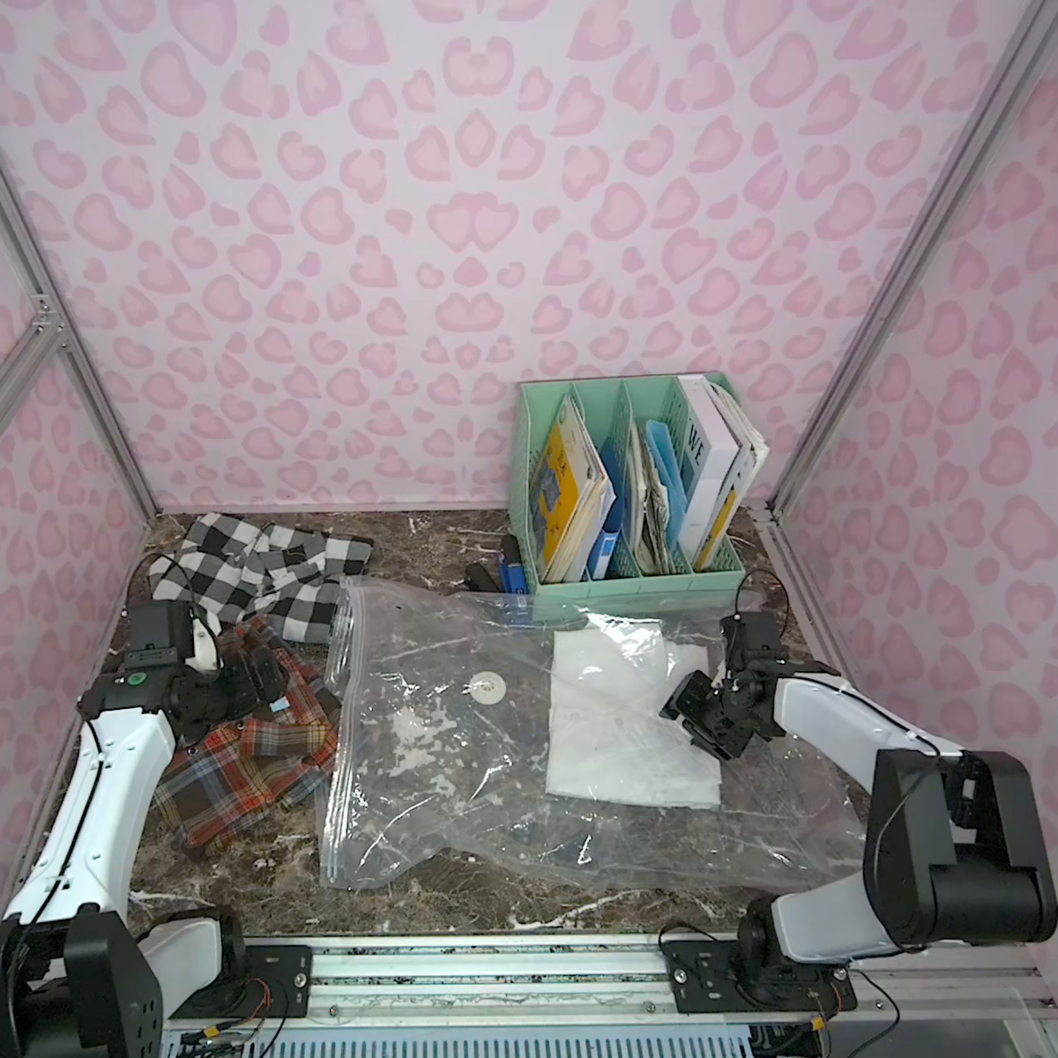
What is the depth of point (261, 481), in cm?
123.1
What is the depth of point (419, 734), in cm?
95.3
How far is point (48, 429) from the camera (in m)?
0.973
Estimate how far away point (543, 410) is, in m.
1.068
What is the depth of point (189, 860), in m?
0.838
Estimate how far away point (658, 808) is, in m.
0.878
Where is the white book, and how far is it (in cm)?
(709, 500), 101.1 cm
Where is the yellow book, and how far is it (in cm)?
(572, 492), 95.7 cm
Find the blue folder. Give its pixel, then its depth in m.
(665, 465), 0.946 m
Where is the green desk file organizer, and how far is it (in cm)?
(618, 489), 89.4 cm
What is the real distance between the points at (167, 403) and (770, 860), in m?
1.102
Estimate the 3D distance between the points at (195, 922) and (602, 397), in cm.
89.4
